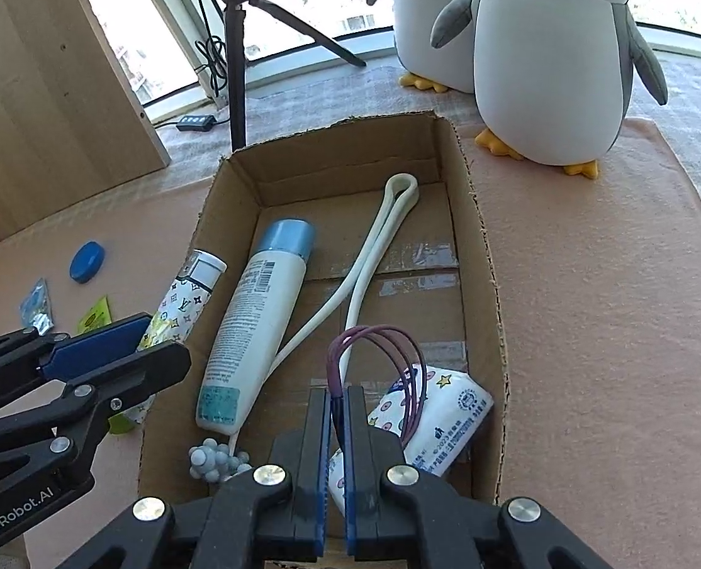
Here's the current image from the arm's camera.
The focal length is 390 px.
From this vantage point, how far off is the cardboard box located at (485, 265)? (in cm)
17.6 centimeters.
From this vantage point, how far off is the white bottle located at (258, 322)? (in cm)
21.2 centimeters.
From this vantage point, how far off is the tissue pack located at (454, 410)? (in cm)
14.5 centimeters.
